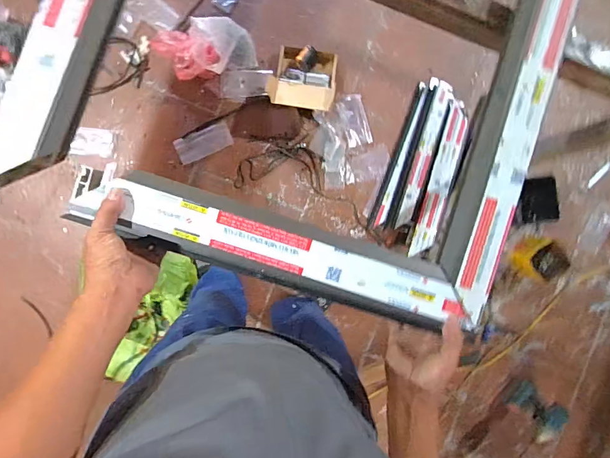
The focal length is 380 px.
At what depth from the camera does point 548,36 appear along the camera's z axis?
472 millimetres

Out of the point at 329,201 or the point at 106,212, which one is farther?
the point at 329,201

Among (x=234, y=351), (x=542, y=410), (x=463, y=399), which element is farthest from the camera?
(x=463, y=399)

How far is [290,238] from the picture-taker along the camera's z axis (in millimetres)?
483

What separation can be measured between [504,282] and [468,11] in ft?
3.59

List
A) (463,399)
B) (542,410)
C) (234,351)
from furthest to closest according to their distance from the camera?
(463,399) > (542,410) > (234,351)

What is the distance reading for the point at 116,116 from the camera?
1348 millimetres

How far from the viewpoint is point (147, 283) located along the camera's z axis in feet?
1.58

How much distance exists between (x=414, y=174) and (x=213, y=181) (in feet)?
2.25

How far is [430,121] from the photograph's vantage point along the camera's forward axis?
127.0cm

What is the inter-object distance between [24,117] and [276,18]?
110.7 cm

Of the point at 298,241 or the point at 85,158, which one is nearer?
the point at 298,241

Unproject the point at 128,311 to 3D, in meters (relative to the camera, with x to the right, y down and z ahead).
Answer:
(-0.198, 0.093, 0.449)

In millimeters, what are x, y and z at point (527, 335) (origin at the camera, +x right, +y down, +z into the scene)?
(859, 408, 1415)

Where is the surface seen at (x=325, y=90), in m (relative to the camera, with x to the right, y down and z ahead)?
(0.072, -0.464, 1.281)

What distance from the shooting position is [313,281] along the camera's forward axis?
0.48 meters

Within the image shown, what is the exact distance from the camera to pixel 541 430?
121.0cm

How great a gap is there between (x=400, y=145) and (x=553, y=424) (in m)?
1.04

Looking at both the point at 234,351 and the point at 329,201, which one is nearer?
the point at 234,351

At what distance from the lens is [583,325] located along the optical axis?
4.681 ft

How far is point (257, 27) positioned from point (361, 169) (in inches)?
24.57

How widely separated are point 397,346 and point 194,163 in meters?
1.03

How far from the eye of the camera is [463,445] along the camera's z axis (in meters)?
1.33
